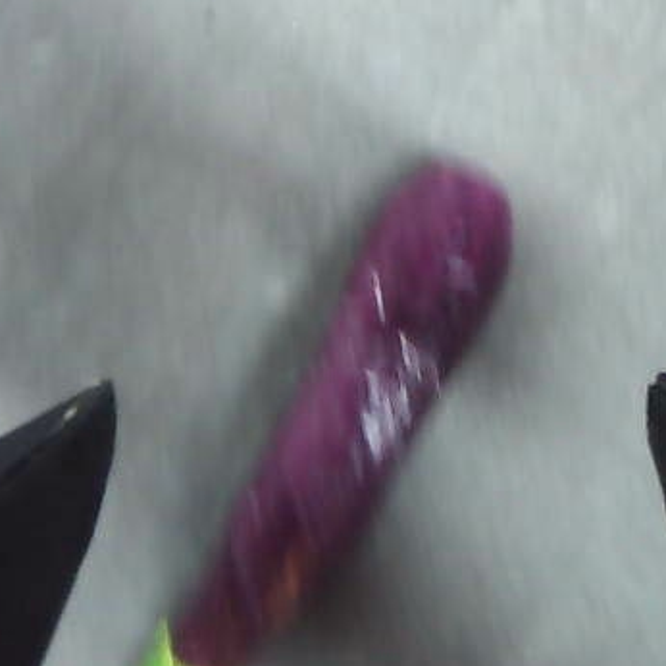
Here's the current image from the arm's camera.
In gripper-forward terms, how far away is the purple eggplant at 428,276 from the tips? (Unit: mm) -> 96
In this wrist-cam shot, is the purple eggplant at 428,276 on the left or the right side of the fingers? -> right
